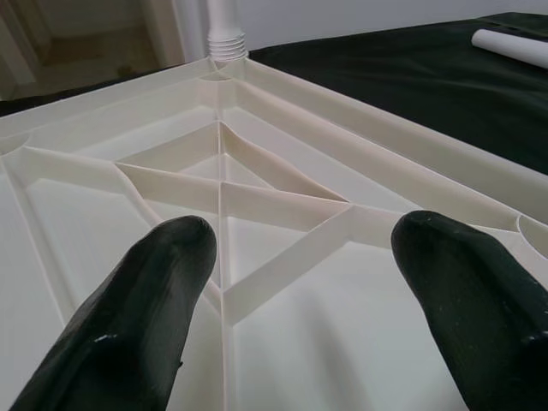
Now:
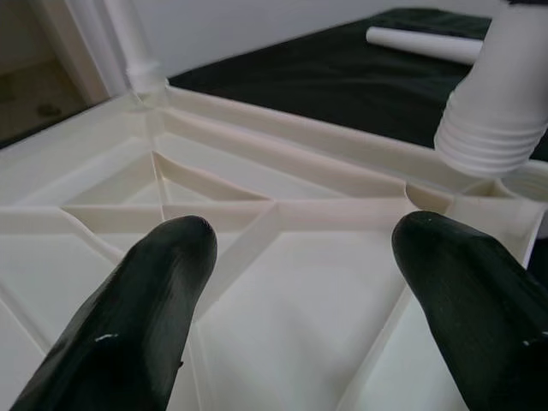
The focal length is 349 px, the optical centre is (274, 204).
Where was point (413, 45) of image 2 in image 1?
[530, 54]
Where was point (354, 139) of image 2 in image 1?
[453, 149]
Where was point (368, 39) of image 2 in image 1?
[474, 42]
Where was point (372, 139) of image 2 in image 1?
[477, 152]
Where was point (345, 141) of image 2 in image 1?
[441, 149]
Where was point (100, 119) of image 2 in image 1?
[173, 81]
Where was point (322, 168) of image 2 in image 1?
[408, 175]
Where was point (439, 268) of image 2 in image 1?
on the gripper
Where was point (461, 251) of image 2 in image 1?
on the gripper
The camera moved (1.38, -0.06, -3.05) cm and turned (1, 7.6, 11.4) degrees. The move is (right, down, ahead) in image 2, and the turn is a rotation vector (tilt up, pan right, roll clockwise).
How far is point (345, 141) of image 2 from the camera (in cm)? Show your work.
Same point in image 1: (441, 149)
Lens distortion: small
With the camera's turn undone = (441, 149) rotated by (-1, -7.6, -11.4) degrees = (375, 132)
Parallax in x = 375 - 345 = 30 px
Pixels from centre = 375 - 274 = 101 px
Depth = (focal length * move right - pixels from centre * move ahead) / parallax = (349 * 1.38 - 101 * (-3.05)) / 30 = (481.62 - (-308.05)) / 30 = 789.67 / 30 = 26.3 cm
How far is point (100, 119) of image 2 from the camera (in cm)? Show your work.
Same point in image 1: (173, 81)
Lens distortion: small
With the camera's turn undone = (173, 81) rotated by (-1, -7.6, -11.4) degrees = (98, 110)
Parallax in y = 110 - 119 = -9 px, too small to triangulate
Depth ≈ 31.8 cm
